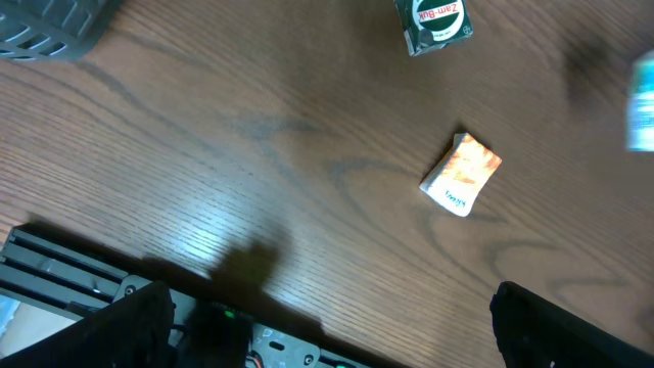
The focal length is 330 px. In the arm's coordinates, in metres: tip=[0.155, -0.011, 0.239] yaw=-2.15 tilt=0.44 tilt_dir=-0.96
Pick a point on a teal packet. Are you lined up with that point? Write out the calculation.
Teal packet: pixel (436, 25)
Where the gripper would land: (285, 204)
Gap right in the picture ≈ 0.145 m
Gap up in the picture ≈ 0.178 m
Picture right, in the arm's axes = (cos(yaw), sin(yaw)) = (cos(-2.15), sin(-2.15)) = (-0.547, -0.837)
Picture up, in the arm's axes = (-sin(yaw), cos(yaw)) = (0.837, -0.547)
Move = gap right · picture right + gap up · picture up = 0.145 · (-0.547, -0.837) + 0.178 · (0.837, -0.547) = (0.070, -0.219) m
Goal = tip + move = (0.155, -0.011) + (0.070, -0.219) = (0.225, -0.230) m
Distance to move = √(0.070² + (-0.219)²) = 0.230 m
Lined up (within 0.02 m)? 0.230 ≥ 0.02, so no
